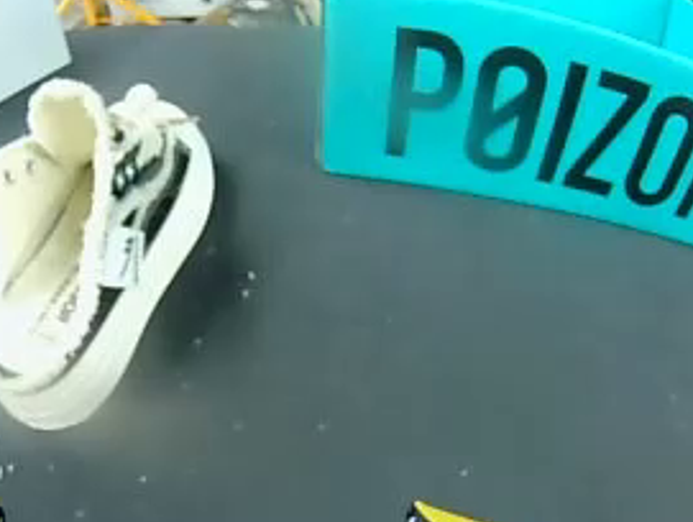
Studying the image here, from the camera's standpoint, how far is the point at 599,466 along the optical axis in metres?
0.28

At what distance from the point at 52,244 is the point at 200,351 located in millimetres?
114

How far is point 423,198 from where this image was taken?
410 mm

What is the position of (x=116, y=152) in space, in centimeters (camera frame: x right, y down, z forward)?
(-12.8, -6.5, 28.4)

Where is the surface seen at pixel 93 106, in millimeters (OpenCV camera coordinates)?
(-127, -84, 251)

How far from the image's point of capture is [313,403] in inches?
11.22

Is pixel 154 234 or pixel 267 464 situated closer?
pixel 267 464

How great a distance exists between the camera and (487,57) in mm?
335

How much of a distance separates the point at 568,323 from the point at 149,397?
27.0 centimetres

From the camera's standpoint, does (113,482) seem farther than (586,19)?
No

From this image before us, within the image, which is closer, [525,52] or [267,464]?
[267,464]

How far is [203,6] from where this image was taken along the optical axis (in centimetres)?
226.1

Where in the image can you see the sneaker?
[85, 244]

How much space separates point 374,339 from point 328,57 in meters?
0.19

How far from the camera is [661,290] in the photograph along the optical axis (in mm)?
375

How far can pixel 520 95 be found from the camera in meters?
0.35

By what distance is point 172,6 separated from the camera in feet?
7.46

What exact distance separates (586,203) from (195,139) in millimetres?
306
